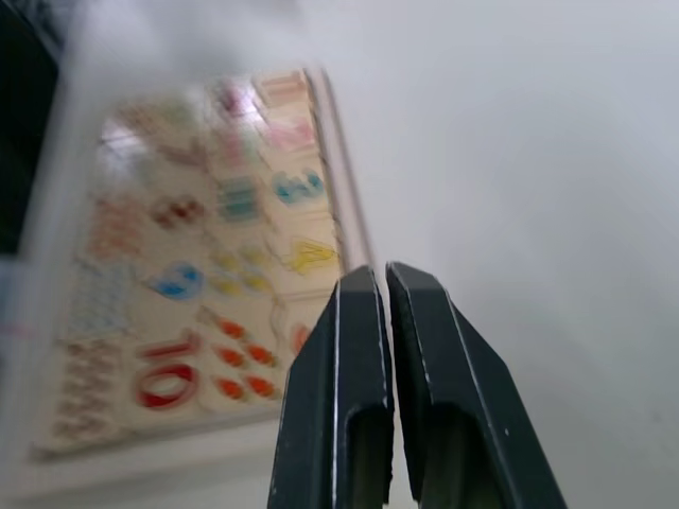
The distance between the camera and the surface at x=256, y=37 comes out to 269 mm.
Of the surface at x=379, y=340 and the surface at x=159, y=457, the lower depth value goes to the surface at x=379, y=340.
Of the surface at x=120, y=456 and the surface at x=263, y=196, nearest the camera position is the surface at x=120, y=456.
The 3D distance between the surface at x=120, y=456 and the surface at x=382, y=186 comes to 142 mm.
